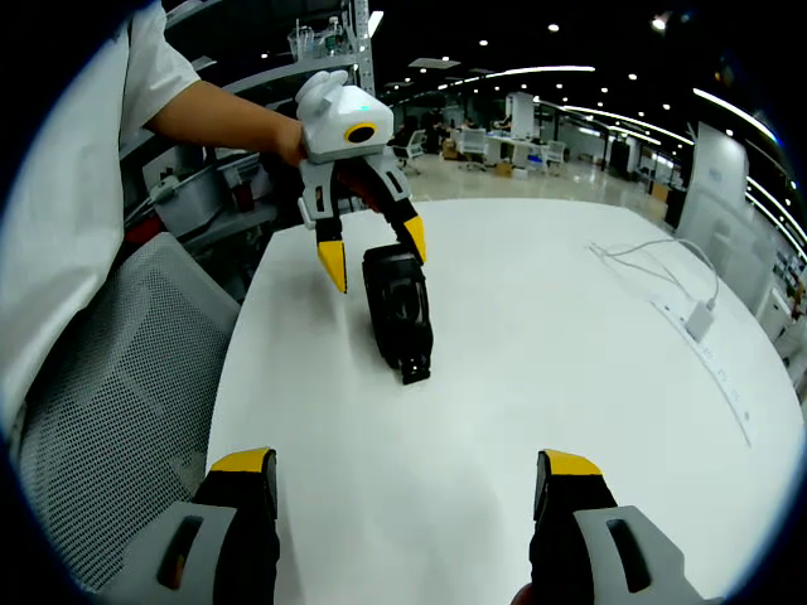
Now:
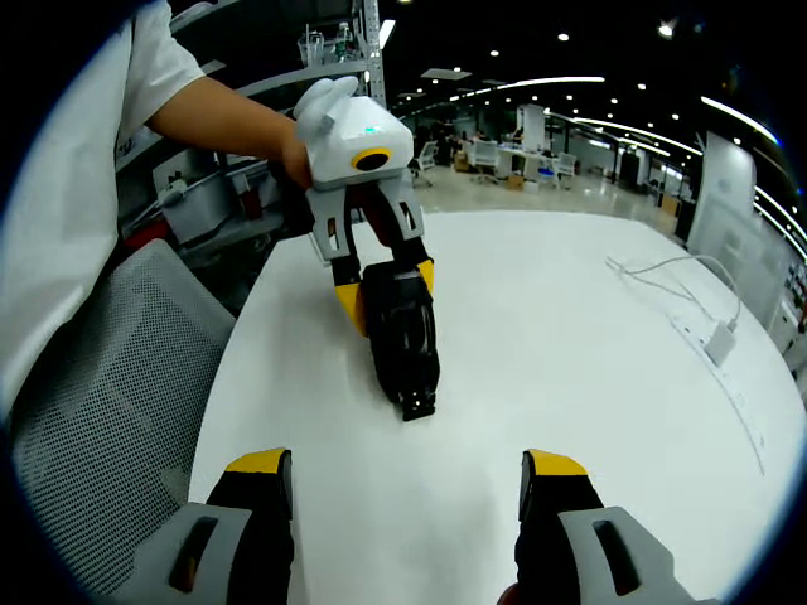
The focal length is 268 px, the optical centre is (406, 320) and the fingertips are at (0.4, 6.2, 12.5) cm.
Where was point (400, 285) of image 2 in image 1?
[396, 265]
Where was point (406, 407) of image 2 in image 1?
[405, 371]
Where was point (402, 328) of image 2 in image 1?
[400, 301]
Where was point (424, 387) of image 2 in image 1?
[420, 354]
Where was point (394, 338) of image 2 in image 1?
[392, 310]
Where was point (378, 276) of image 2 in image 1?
[377, 257]
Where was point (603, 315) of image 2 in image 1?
[583, 294]
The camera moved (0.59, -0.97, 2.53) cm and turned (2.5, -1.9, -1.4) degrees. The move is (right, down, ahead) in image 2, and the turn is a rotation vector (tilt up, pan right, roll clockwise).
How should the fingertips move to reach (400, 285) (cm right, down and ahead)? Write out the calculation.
Same point in image 1: (396, 265)
Lens distortion: small
Without the rotation = (396, 265) rotated by (-2.5, 1.9, 1.4) degrees = (406, 277)
Shift in y = 277 - 285 = -8 px, too small to triangulate
Estimated depth ≈ 18.0 cm
Right of the camera = (x - centre x) * depth / focal length = (400 - 406) * 18.0 / 268 = -0.4 cm
Down from the camera = (y - centre y) * depth / focal length = (285 - 320) * 18.0 / 268 = -2.4 cm
From the fingertips = (right, down, depth) - fingertips = (-0.4, -2.4, 18.0) - (0.4, 6.2, 12.5) = (-0.8, -8.6, 5.5) cm
If I closed now, would that point be between the fingertips? no
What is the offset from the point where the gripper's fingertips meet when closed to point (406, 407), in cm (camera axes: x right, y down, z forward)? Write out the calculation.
Same point in image 1: (405, 371)
Lens distortion: too large to triangulate
Estimated depth ≈ 18.6 cm
Right of the camera ≈ 0.0 cm
Down from the camera ≈ 6.3 cm
From the fingertips = (right, down, depth) - fingertips = (0.0, 6.3, 18.6) - (0.4, 6.2, 12.5) = (-0.4, 0.1, 6.1) cm
If I closed now, would that point be between the fingertips? no
